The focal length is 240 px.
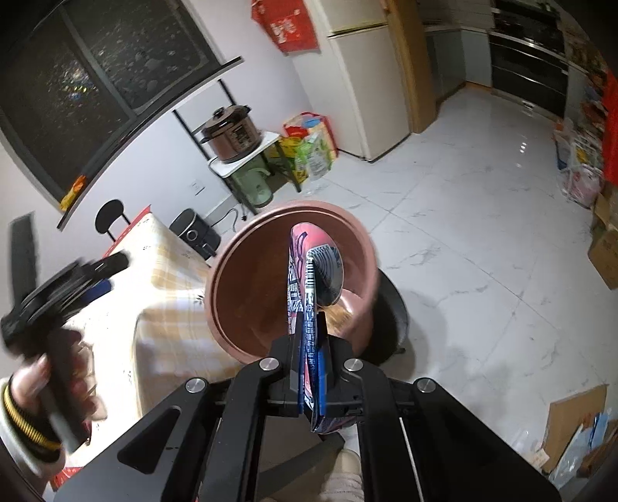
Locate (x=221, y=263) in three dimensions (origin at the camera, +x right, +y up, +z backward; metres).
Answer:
(-0.142, -0.010, -0.377)

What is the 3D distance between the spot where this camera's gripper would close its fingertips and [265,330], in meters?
0.333

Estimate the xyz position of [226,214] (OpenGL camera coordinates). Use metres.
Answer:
(-0.593, 0.311, -1.668)

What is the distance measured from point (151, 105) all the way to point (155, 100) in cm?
4.0

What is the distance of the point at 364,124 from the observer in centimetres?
120.7

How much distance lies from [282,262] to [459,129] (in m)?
1.803

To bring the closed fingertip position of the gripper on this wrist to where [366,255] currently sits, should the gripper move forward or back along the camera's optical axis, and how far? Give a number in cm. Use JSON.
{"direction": "forward", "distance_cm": 15.9}

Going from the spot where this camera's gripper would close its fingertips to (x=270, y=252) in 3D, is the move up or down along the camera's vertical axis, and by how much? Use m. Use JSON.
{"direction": "up", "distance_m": 0.045}

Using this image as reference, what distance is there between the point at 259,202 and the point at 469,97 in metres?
2.313

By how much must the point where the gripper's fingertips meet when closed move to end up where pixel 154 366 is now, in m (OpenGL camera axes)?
(-0.200, -0.105, -0.109)

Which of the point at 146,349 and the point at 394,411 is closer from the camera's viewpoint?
the point at 394,411

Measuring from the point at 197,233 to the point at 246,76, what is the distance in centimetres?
108.0

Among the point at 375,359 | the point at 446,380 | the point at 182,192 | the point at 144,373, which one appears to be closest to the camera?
the point at 144,373

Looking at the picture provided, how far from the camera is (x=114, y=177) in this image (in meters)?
1.033

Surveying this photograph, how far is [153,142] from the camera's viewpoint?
109.2 centimetres

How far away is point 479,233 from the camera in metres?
0.925

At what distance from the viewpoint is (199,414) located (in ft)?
0.170

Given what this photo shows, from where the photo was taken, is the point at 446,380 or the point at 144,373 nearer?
the point at 144,373

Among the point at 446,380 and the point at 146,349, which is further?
the point at 446,380

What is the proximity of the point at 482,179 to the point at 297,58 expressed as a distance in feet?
4.349

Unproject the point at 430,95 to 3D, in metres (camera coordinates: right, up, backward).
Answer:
(0.922, 1.208, -1.302)

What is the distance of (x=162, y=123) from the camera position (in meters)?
1.061

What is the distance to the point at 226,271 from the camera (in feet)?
1.245

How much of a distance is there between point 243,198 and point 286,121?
2.386 feet

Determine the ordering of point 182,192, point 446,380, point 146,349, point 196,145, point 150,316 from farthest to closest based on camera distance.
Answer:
point 182,192 > point 196,145 > point 446,380 > point 150,316 > point 146,349

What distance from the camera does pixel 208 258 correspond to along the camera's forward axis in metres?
1.472

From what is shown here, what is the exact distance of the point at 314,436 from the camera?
2.068 ft
